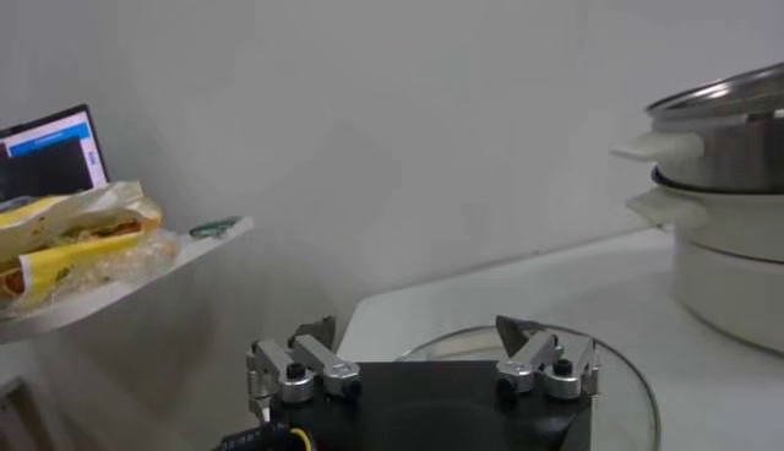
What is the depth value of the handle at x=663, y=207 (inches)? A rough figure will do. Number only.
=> 15
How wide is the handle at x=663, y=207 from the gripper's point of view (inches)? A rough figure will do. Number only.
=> 1
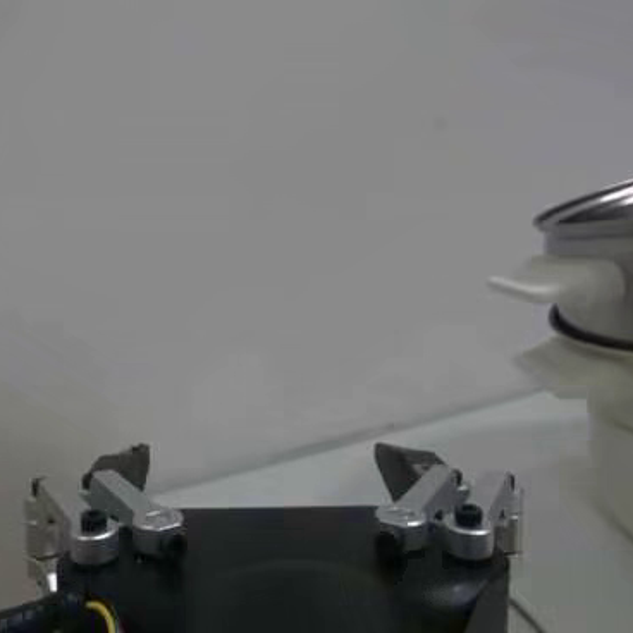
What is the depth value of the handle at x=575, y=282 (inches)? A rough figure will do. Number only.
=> 12
